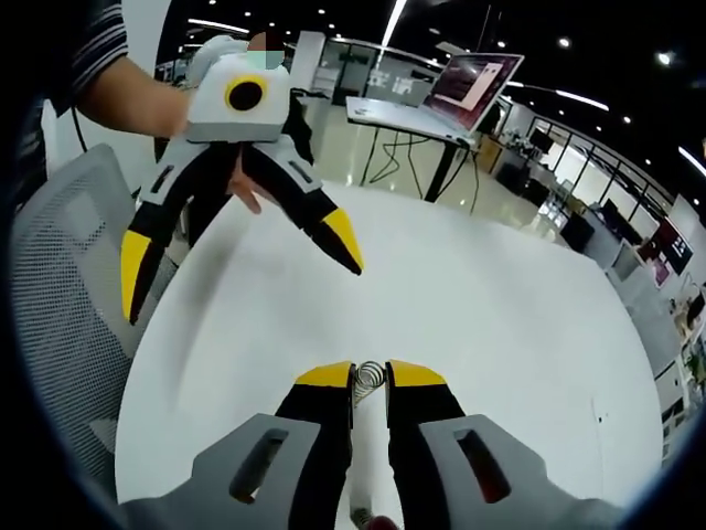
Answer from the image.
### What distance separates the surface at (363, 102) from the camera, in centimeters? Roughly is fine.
Approximately 50 cm.

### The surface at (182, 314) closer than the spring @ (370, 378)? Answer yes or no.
No.

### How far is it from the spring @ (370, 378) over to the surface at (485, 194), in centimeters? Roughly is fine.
Roughly 375 cm in a straight line.

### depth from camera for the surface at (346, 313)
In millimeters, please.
Its depth is about 228 mm.

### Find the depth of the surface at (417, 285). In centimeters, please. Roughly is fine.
28 cm or so.

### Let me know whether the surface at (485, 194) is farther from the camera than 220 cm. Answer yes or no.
Yes.

